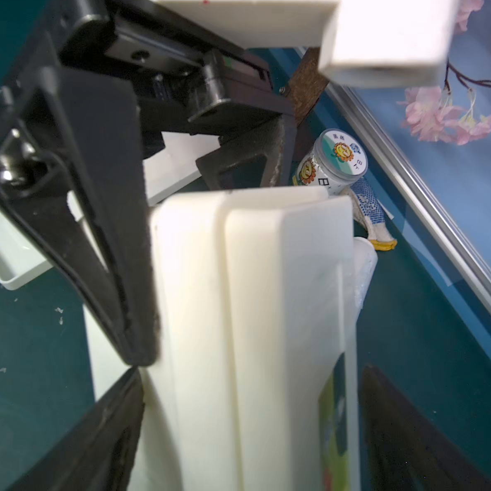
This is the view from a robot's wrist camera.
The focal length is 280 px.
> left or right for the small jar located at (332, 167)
I'd say right.
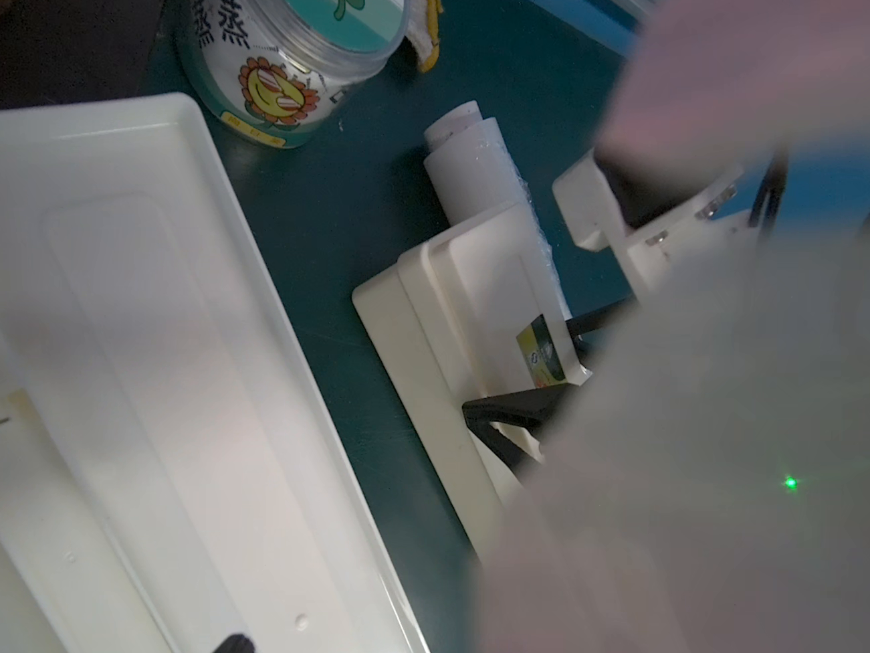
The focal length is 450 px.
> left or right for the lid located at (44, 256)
I'd say left.
